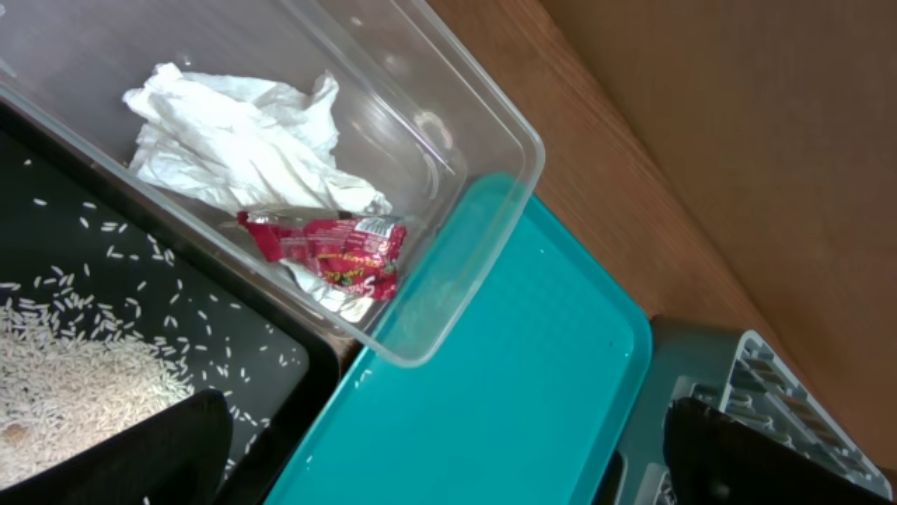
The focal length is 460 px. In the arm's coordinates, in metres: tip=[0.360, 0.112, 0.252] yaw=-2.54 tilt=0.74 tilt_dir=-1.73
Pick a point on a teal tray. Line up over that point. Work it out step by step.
Teal tray: at (487, 427)
Spot straight below the gripper: (251, 318)
Gap right in the picture: about 0.201 m
Gap up in the picture: about -0.106 m
Picture right, in the arm's axes = (cos(yaw), sin(yaw)) = (cos(-2.54), sin(-2.54)) = (-0.824, -0.566)
Picture up, in the arm's axes = (-sin(yaw), cos(yaw)) = (0.566, -0.824)
Move = gap right * picture right + gap up * picture up = 0.201 * (-0.824, -0.566) + (-0.106) * (0.566, -0.824) = (-0.226, -0.026) m
New position = tip + move = (0.360, 0.112) + (-0.226, -0.026) = (0.134, 0.086) m
Length of the move = sqrt((-0.226)^2 + (-0.026)^2) = 0.227 m
Lined up before the move (within 0.02 m)? 0.227 >= 0.02, so no
